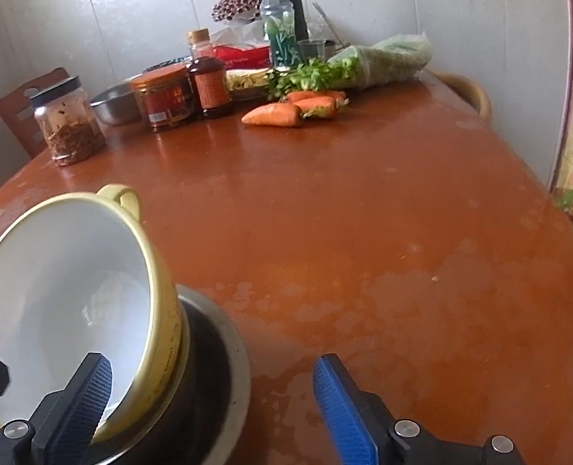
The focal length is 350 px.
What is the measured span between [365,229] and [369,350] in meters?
0.115

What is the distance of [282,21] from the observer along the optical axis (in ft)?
2.076

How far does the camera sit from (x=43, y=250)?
0.474 feet

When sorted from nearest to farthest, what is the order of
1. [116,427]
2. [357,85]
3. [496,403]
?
[116,427]
[496,403]
[357,85]

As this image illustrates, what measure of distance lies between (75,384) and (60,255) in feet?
0.303

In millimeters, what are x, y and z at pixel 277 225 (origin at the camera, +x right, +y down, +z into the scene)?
(-8, -6, 299)

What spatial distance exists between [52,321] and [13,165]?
1.490 meters

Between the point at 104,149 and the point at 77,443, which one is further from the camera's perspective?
the point at 104,149

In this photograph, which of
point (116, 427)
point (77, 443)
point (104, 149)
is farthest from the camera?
point (104, 149)

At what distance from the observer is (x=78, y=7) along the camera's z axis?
3.289 ft

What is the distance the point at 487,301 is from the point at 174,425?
0.213 metres

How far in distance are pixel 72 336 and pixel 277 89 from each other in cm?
50.9

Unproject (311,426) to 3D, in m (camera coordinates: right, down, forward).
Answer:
(0.017, 0.098, 0.161)

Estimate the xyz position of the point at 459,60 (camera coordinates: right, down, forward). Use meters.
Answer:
(0.695, -0.660, 1.116)

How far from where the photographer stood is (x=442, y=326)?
20.4cm

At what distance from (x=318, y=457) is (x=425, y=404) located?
0.065 m

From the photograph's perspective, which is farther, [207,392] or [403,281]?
[403,281]

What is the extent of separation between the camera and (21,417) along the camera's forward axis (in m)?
0.109

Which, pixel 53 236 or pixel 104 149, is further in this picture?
pixel 104 149

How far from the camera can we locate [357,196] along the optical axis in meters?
0.325

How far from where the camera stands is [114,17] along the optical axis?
105.5cm

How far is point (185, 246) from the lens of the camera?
0.943ft

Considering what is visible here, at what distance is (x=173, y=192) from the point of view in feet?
1.199
